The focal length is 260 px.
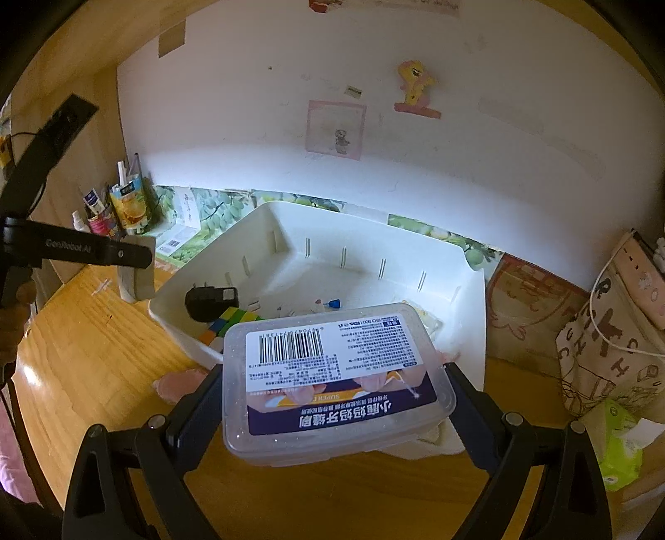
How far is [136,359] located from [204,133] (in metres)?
0.356

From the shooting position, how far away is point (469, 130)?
0.204 meters

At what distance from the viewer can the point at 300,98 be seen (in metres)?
0.245

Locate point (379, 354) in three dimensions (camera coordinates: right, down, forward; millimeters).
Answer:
(17, 24, 100)

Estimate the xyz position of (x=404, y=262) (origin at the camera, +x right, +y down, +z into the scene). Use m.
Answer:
(0.092, -0.043, 0.340)

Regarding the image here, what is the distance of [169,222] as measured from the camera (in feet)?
1.621

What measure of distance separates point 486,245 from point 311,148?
0.821 ft

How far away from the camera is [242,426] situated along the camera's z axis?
0.079m

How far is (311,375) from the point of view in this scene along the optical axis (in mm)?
93

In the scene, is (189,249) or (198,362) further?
(189,249)

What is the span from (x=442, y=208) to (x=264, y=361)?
0.269m

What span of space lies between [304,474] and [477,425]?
185 millimetres

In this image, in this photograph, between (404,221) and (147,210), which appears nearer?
(404,221)

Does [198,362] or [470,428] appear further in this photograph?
[198,362]

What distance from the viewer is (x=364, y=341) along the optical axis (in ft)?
0.340

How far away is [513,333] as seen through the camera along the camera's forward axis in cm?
30.7

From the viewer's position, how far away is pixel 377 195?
0.984 ft

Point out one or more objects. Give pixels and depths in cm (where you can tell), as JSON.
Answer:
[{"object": "black power adapter", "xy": [207, 303], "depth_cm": 24.6}, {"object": "green tissue pack", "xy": [614, 440]}, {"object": "colourful cube", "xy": [224, 326]}, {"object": "bin", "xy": [469, 299], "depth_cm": 27.6}, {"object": "barcode label", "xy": [332, 374], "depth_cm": 9.4}]
